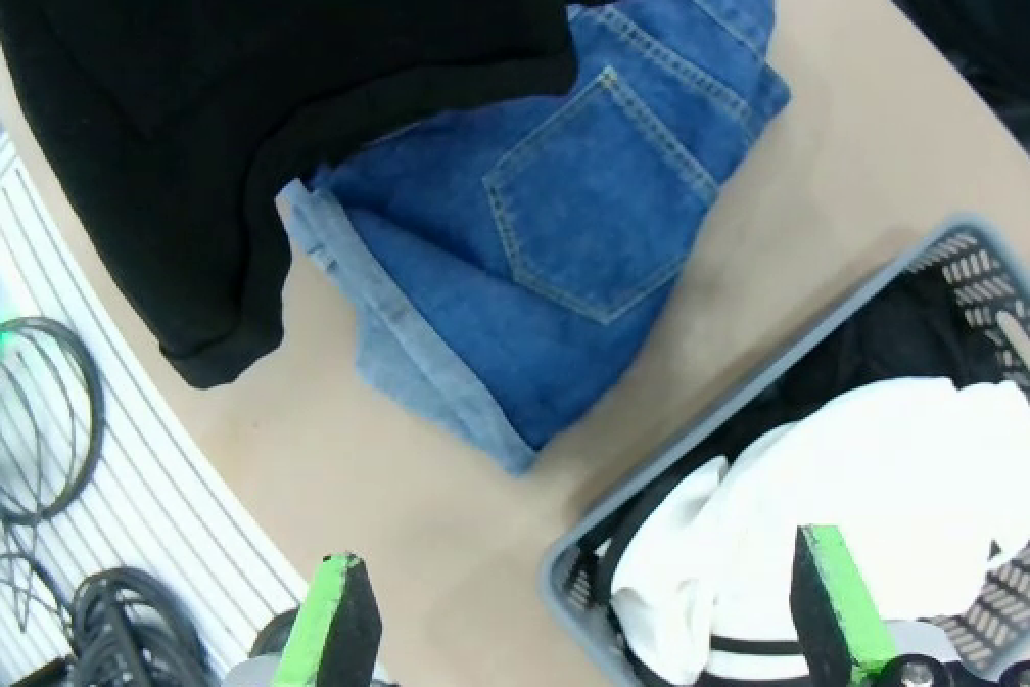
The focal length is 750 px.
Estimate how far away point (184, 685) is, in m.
0.605
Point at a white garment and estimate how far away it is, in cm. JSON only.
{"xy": [932, 473], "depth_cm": 34.0}
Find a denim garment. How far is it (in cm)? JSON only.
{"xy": [505, 240], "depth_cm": 44.2}
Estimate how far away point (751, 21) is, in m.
0.414
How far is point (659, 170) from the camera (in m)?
0.445
